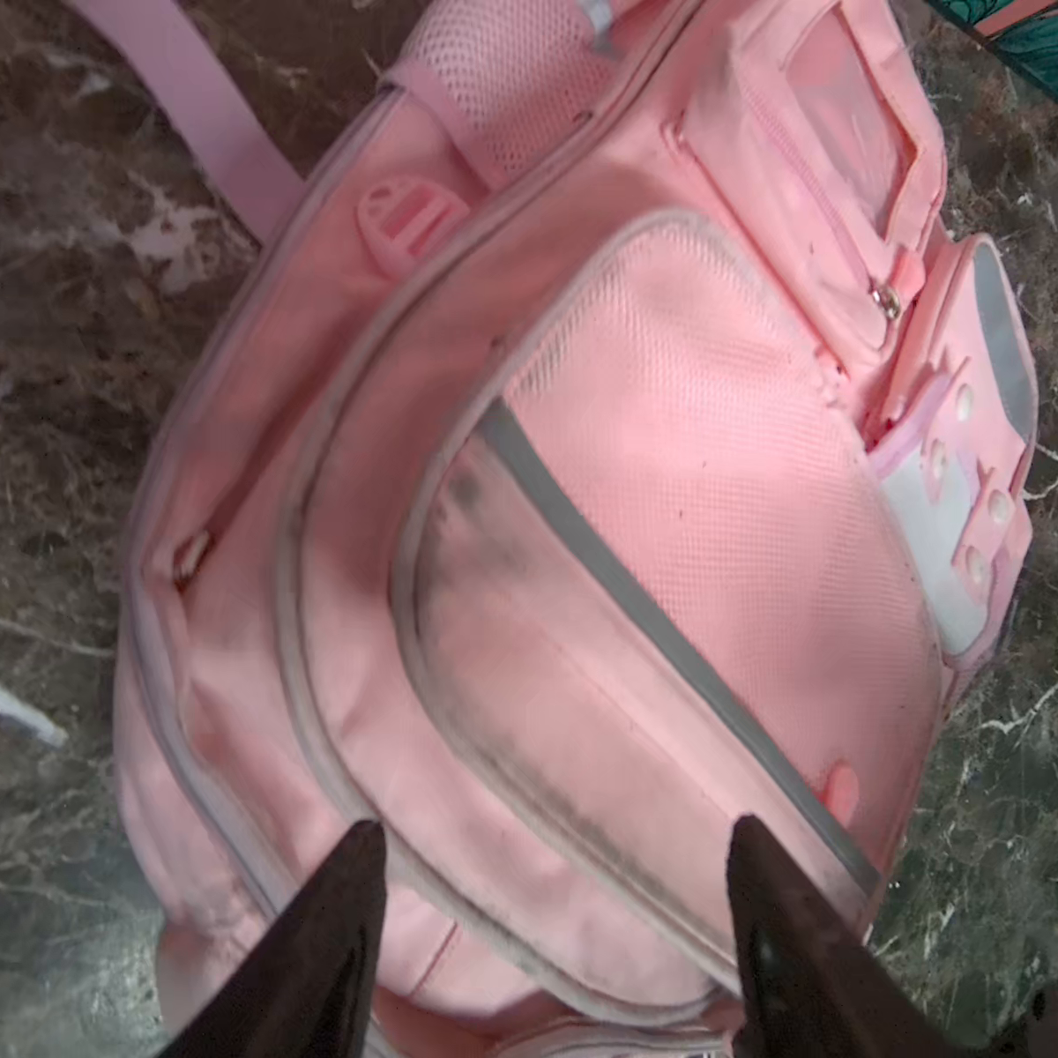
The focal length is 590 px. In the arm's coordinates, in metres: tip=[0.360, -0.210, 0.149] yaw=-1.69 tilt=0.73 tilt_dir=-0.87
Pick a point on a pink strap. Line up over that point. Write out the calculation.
Pink strap: at (225, 130)
Spot straight below the gripper: (440, 765)
Offset right in the picture ~ -0.041 m
Offset up in the picture ~ 0.169 m
Picture right, in the arm's axes = (cos(yaw), sin(yaw)) = (cos(-1.69), sin(-1.69)) = (-0.119, -0.993)
Picture up, in the arm's axes = (-sin(yaw), cos(yaw)) = (0.993, -0.119)
Move = offset right * picture right + offset up * picture up = -0.041 * (-0.119, -0.993) + 0.169 * (0.993, -0.119) = (0.173, 0.021) m
Goal = tip + move = (0.360, -0.210) + (0.173, 0.021) = (0.533, -0.189) m
Length of the move = sqrt(0.173**2 + 0.021**2) = 0.174 m
Lined up before the move (within 0.02 m)? 0.174 >= 0.02, so no
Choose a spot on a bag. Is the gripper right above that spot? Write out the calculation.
Bag: at (577, 534)
Spot straight below the gripper: (440, 765)
Offset right in the picture ~ 0.030 m
Offset up in the picture ~ 0.048 m
Picture right, in the arm's axes = (cos(yaw), sin(yaw)) = (cos(-1.69), sin(-1.69)) = (-0.119, -0.993)
Picture up, in the arm's axes = (-sin(yaw), cos(yaw)) = (0.993, -0.119)
Move = offset right * picture right + offset up * picture up = 0.030 * (-0.119, -0.993) + 0.048 * (0.993, -0.119) = (0.044, -0.036) m
Goal = tip + move = (0.360, -0.210) + (0.044, -0.036) = (0.404, -0.246) m
Length of the move = sqrt(0.044**2 + (-0.036)**2) = 0.057 m
Lined up (within 0.02 m)? 0.057 >= 0.02, so no
